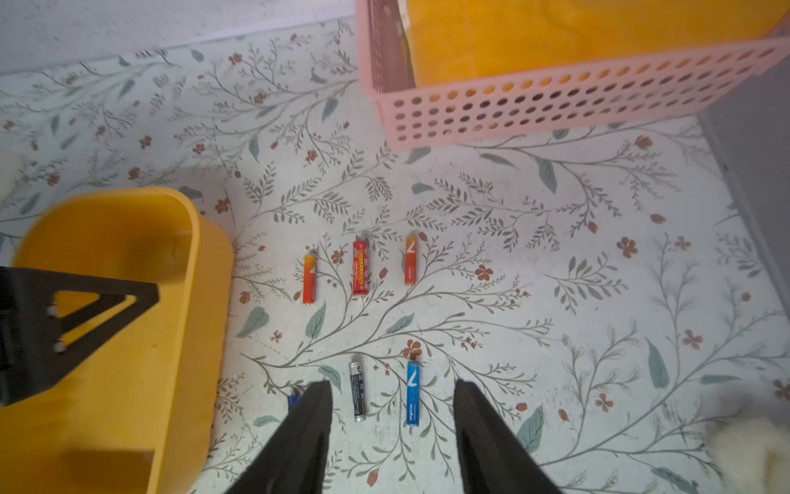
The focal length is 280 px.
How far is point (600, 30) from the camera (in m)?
0.213
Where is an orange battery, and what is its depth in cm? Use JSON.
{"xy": [410, 239], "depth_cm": 26.2}
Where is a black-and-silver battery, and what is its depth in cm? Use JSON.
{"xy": [355, 367], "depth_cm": 23.4}
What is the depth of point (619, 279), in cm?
24.1
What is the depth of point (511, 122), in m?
0.267
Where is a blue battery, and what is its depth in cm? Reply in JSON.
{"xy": [412, 371], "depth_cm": 23.2}
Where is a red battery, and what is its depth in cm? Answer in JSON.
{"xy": [360, 245], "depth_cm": 26.0}
